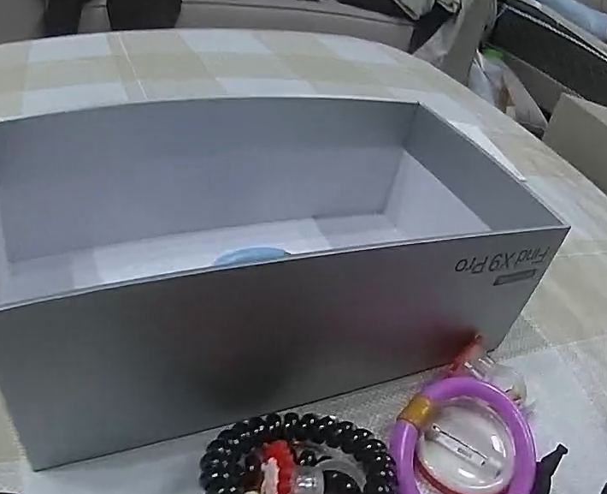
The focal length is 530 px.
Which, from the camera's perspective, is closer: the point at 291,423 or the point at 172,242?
the point at 291,423

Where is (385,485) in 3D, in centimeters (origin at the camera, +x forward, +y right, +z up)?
(12.8, 2.3, -6.2)

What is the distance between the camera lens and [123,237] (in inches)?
8.16

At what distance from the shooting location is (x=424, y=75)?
528mm

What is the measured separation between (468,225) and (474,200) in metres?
0.011

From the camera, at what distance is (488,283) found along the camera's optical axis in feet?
0.546

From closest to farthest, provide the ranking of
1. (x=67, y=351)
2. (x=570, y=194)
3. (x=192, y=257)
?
(x=67, y=351) → (x=192, y=257) → (x=570, y=194)

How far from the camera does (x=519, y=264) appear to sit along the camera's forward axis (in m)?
0.169

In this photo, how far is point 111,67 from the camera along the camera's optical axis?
0.386m

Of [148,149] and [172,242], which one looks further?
[172,242]

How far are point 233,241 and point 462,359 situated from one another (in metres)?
0.106

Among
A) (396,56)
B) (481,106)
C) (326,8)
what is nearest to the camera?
(481,106)

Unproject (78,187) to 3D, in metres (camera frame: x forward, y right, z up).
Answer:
(0.184, -0.083, 0.025)

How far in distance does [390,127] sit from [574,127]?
0.314 metres

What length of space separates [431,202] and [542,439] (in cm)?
11.4

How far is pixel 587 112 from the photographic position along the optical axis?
43.8 cm

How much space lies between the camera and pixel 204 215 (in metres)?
0.221

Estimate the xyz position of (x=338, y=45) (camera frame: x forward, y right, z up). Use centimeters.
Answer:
(54.8, 4.1, 22.1)

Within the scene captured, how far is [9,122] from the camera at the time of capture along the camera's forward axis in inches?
6.14

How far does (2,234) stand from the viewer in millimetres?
177

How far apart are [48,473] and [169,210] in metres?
0.117

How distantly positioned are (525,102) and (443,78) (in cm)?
140.7

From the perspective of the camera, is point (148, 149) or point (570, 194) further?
point (570, 194)
